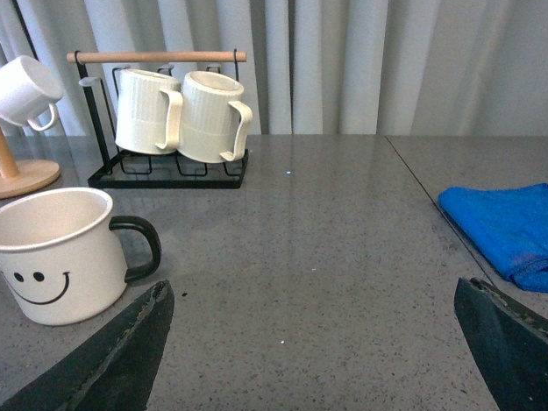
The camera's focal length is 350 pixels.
- Estimate how far from the lens the surface at column 491, row 173 is. Tell me briefly.
- Roughly 0.548m from the viewpoint.
- Estimate how far from the lens the surface at column 27, row 239 is. Tell me briefly.
- Roughly 0.302m from the viewpoint.
- Estimate how far from the lens the surface at column 333, row 52 is. Tell me briefly.
- Roughly 0.673m from the viewpoint.
